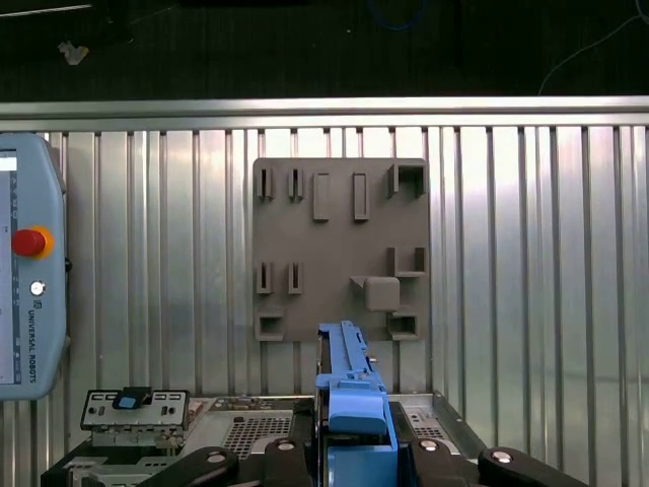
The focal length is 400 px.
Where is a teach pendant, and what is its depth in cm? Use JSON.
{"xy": [31, 275], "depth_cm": 43.5}
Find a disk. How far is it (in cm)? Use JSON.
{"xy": [350, 391], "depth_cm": 12.6}
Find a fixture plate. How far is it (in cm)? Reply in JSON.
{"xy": [341, 248], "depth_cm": 47.4}
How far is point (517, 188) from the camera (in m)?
0.49
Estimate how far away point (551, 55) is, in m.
1.31
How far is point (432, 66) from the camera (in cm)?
129.4
